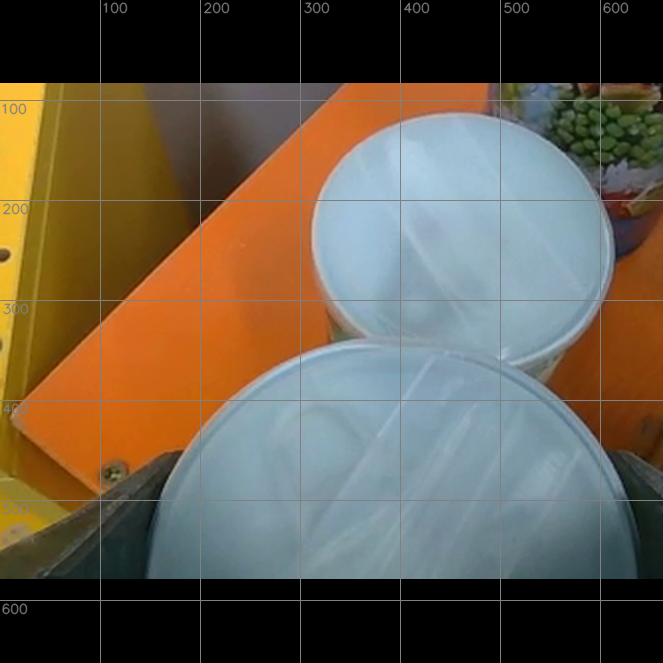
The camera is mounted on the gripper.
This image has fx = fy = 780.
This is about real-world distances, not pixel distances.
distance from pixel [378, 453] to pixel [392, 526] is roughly 1.1 cm
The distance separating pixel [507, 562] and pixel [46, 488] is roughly 18.5 cm.
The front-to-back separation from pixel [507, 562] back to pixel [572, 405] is 11.4 cm.
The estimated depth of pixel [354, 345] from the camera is 12.4 cm.
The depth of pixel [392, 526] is 11.3 cm.
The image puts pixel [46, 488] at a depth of 25.4 cm.
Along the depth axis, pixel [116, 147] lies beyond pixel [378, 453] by 24.7 cm.
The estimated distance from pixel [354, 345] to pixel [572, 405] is 12.3 cm.
